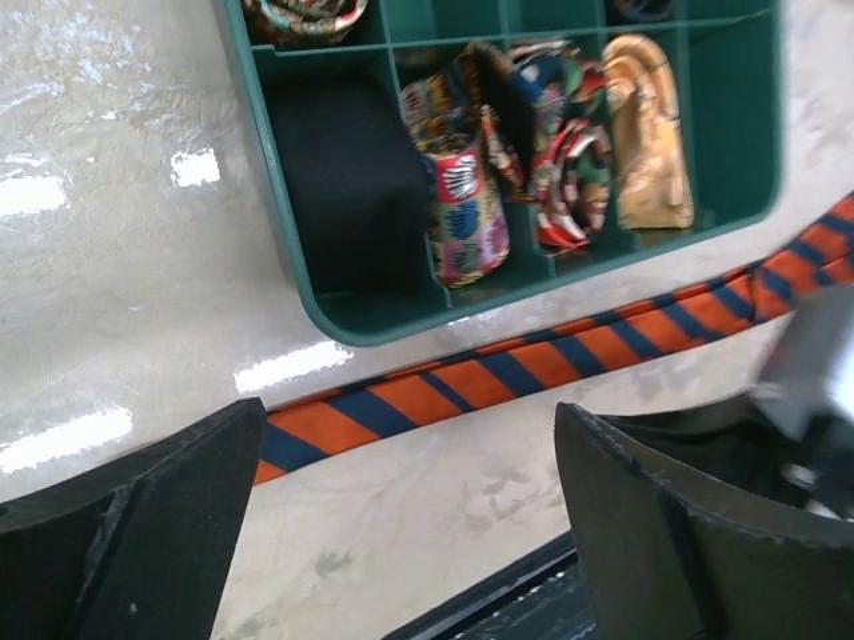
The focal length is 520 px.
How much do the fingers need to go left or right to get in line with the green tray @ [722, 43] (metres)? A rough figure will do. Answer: right 0.19 metres
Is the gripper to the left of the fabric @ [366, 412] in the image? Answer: no
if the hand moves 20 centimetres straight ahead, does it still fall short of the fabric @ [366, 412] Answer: no
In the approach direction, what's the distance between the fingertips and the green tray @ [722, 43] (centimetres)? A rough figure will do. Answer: ~27 centimetres
